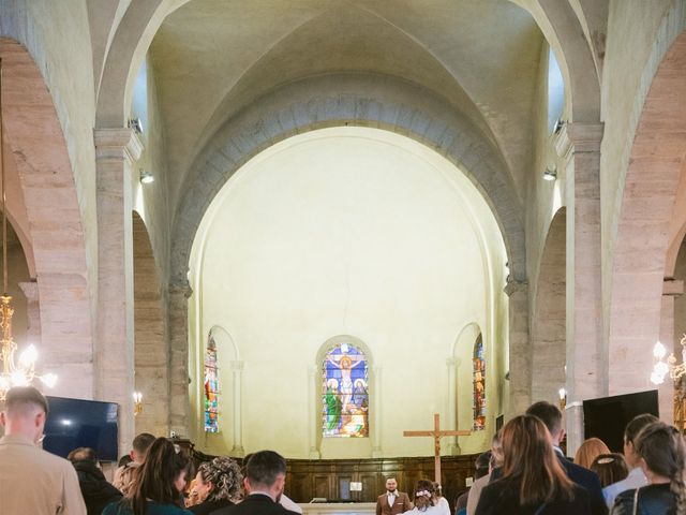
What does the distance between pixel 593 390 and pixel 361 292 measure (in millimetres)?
12376

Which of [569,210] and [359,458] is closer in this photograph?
[569,210]

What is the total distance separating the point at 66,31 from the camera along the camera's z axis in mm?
12125

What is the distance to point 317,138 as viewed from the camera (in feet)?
77.0

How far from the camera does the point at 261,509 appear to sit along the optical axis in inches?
198

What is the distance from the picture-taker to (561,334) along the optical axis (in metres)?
19.0

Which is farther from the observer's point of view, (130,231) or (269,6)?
(269,6)

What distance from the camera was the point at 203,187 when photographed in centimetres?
1988

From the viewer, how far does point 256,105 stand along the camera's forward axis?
20.4m

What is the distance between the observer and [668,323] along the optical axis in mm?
15914

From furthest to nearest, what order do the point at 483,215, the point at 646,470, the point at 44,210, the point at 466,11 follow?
the point at 483,215
the point at 466,11
the point at 44,210
the point at 646,470

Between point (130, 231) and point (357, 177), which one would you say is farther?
point (357, 177)

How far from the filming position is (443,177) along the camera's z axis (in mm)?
23750

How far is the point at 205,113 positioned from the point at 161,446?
14420 mm

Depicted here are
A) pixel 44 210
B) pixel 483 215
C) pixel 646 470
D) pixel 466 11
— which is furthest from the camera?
pixel 483 215

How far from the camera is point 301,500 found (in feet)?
78.9

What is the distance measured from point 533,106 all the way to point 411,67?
2.12 meters

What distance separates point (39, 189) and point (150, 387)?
737 centimetres

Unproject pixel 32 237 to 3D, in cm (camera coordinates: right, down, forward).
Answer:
(-315, -20, 1258)

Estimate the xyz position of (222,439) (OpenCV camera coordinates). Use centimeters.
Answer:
(-241, 363, 2477)

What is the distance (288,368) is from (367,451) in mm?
2331

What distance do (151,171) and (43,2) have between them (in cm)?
702

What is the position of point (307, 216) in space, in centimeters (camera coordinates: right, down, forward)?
(-73, -84, 2514)
